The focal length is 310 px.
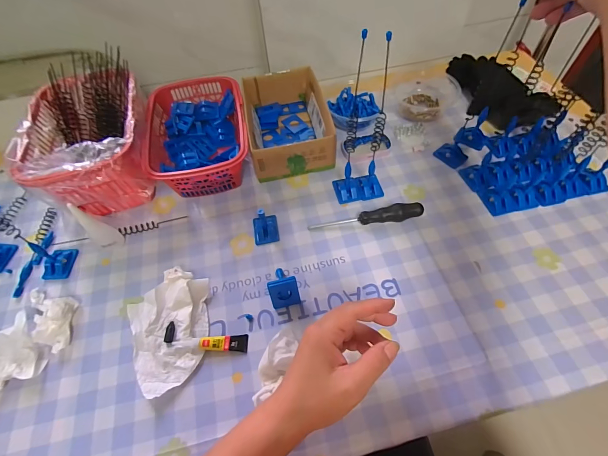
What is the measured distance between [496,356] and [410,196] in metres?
0.231

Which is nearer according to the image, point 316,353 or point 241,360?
point 316,353

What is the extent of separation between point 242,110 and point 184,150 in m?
0.119

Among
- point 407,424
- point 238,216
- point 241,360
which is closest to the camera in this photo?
point 407,424

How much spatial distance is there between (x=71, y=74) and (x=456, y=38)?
2.207 feet

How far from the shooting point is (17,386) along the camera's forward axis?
35.9 centimetres

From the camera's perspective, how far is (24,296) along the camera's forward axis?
16.32 inches

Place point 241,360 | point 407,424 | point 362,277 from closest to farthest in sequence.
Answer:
point 407,424 → point 241,360 → point 362,277

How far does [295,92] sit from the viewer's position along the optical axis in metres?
0.566

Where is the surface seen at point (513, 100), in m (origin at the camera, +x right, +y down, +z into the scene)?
(0.388, -0.235, 0.578)

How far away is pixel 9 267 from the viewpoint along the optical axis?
43.8 cm

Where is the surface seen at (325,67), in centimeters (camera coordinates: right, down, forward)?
(4.0, -29.7, 57.7)

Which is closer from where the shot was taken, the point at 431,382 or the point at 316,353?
the point at 316,353

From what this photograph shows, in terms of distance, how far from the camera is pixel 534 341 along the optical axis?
356mm

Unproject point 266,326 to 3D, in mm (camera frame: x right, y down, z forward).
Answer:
(-45, 119, 381)

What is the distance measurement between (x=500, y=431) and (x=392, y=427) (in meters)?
0.824

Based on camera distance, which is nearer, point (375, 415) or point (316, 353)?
point (316, 353)

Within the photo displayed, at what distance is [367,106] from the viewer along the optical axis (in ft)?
1.808

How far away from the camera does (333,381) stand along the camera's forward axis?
10.12 inches

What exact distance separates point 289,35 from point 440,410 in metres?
0.577

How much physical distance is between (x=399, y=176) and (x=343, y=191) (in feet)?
0.319

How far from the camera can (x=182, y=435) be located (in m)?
0.326

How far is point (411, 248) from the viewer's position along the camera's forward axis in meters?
0.425
